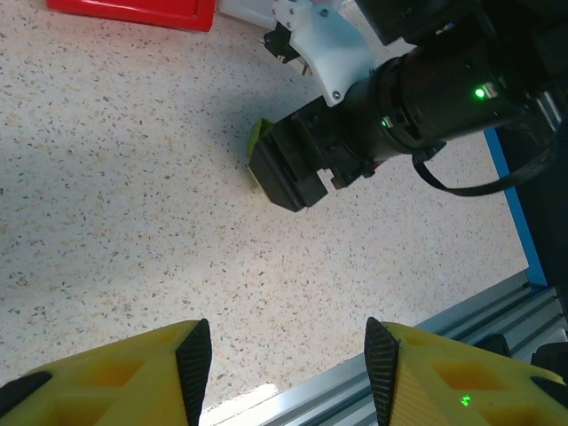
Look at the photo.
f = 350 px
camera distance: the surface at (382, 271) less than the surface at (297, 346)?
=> no
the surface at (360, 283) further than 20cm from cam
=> yes
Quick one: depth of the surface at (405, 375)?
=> about 6.7cm
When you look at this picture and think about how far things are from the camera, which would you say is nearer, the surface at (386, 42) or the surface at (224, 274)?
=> the surface at (386, 42)
